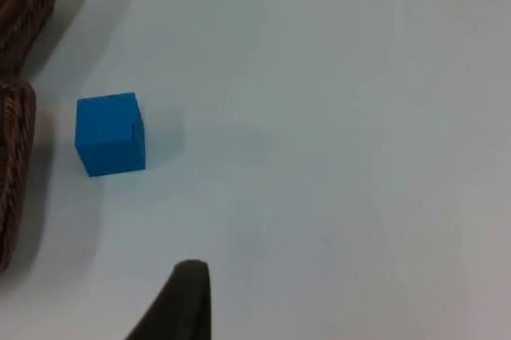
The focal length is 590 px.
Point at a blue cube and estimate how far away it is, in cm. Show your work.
Location: (110, 133)
Endpoints: (104, 95), (114, 173)
Size in the image = sqrt((114 - 104)^2 + (173 - 95)^2) = 79 px
True size: about 6.9 cm
Distance from the camera = focal length * true size / size in the image = 590 * 6.9 / 79 = 51.5 cm
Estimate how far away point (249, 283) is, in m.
0.455
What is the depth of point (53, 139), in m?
0.554
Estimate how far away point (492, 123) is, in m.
0.534
